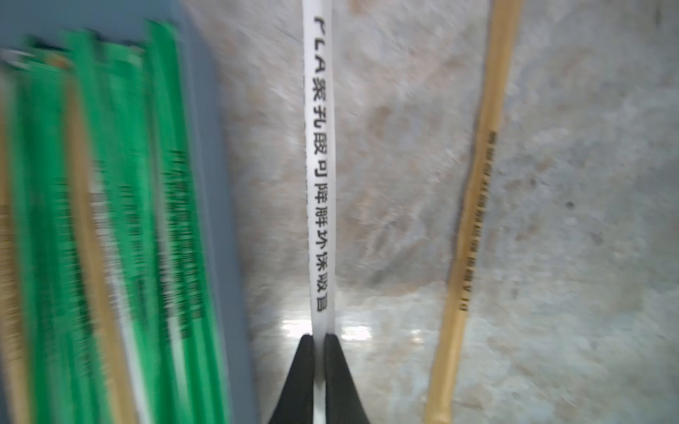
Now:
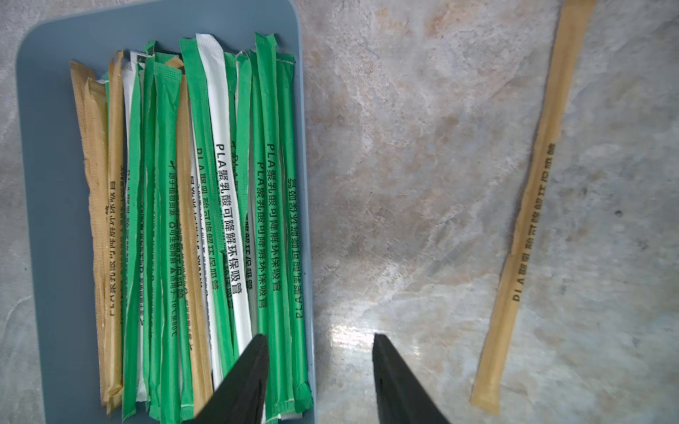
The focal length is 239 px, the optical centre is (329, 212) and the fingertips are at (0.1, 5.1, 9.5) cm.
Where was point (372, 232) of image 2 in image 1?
[306, 242]
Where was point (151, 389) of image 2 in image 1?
out of view
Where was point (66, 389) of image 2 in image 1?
out of view
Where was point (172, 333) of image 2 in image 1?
[84, 374]
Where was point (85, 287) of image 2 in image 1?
out of view
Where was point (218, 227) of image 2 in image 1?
[129, 250]
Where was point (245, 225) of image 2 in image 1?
[157, 246]
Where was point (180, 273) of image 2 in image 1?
[86, 306]
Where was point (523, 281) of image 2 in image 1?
[470, 288]
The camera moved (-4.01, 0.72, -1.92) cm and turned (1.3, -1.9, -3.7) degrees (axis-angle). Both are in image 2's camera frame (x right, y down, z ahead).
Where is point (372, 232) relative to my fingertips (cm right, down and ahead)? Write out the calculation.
Match in image 1: (306, 242)
Lens distortion: small
Corrected for the turn = (306, 242) rotated by (-1.3, 1.9, 3.7) degrees = (312, 246)
Disparity in x = 312 - 372 = -60 px
Pixels from centre = 312 - 329 = -17 px
Depth = (focal length × move right - pixels from centre × move ahead) / disparity = (239 × (-4.01) - (-17) × (-1.92)) / (-60) = (-958.39 - 32.64) / (-60) = -991.03 / (-60) = 16.5 cm
Right of the camera = (x - centre x) × depth / focal length = (372 - 329) × 16.5 / 239 = 3.0 cm
Down from the camera = (y - centre y) × depth / focal length = (232 - 212) × 16.5 / 239 = 1.4 cm
Offset = (right, down, depth) - fingertips = (3.0, 1.4, 16.5) - (0.1, 5.1, 9.5) = (2.9, -3.7, 7.0) cm
Is that point where the fingertips would close? no
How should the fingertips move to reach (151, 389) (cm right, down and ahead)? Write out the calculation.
Match in image 1: out of view, so can't triangulate
Depth ≈ 17.2 cm
Right of the camera ≈ -12.9 cm
Down from the camera ≈ 12.0 cm
Offset = (right, down, depth) - fingertips = (-12.9, 12.0, 17.2) - (0.1, 5.1, 9.5) = (-13.0, 6.9, 7.7) cm
Is that point where the fingertips would close? no
